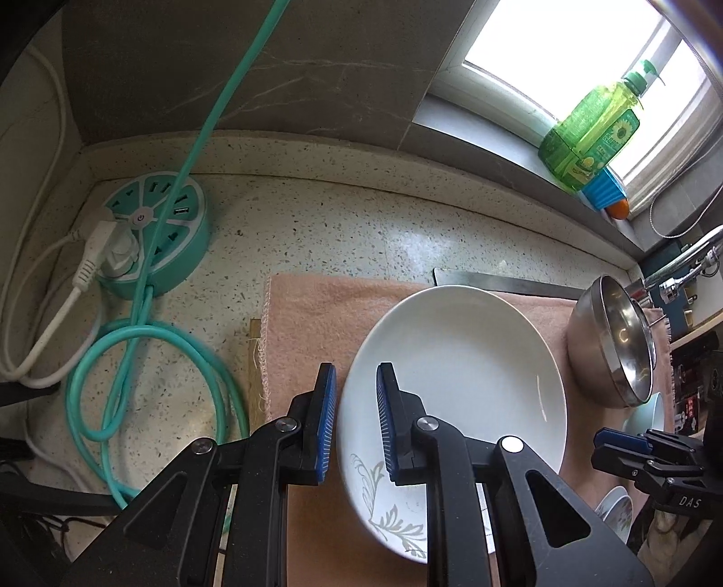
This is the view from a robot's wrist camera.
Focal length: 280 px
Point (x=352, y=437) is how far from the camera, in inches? about 4.9 in
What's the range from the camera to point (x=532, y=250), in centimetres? about 33.9 cm
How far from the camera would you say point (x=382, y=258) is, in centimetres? about 24.8 cm
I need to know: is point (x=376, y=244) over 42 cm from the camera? no
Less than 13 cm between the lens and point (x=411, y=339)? no
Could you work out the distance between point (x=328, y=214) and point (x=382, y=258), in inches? about 2.6 in
